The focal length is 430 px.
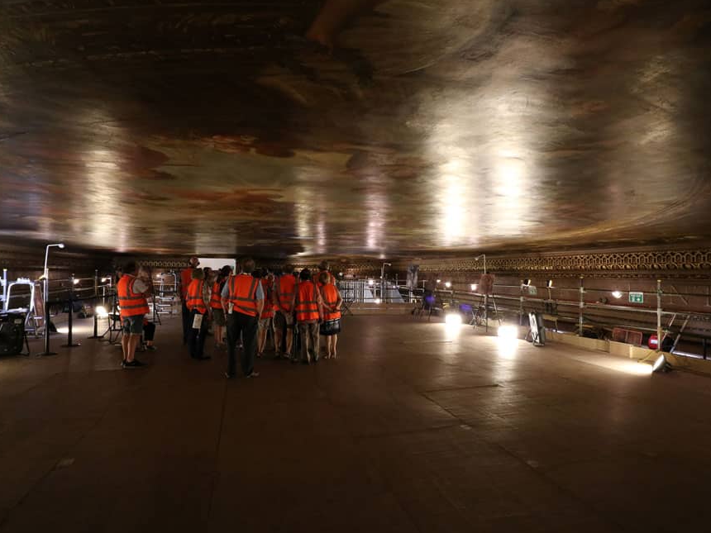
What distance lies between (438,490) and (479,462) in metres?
0.68

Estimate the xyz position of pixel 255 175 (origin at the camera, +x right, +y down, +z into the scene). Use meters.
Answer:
(-1.25, -1.15, 5.59)

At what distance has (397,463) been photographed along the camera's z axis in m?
3.79

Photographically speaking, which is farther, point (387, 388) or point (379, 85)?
point (387, 388)

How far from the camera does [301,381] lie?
6893 millimetres

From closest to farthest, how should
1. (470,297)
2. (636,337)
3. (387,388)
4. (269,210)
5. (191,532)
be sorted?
(191,532), (387,388), (269,210), (636,337), (470,297)

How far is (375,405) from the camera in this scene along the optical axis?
5568mm

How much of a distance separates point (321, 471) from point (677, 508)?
2.73 metres

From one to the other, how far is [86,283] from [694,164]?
2871 centimetres

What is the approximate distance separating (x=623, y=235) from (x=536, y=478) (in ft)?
30.0

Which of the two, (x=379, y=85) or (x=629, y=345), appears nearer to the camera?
(x=379, y=85)

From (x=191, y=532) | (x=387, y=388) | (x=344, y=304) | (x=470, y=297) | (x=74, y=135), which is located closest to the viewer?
(x=191, y=532)

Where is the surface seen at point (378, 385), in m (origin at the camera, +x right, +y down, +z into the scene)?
(0.37, 1.83, 6.60)

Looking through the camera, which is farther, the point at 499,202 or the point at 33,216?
the point at 33,216

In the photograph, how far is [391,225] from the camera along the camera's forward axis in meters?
10.4

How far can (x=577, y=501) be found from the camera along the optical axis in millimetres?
3066

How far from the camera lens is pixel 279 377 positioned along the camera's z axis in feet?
23.6

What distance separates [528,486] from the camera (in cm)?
332

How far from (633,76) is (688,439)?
12.5 feet

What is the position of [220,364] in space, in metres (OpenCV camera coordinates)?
(-2.49, 1.83, 8.30)

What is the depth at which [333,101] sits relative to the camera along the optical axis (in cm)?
320

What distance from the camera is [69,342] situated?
33.5 feet

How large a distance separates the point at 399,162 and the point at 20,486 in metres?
4.40
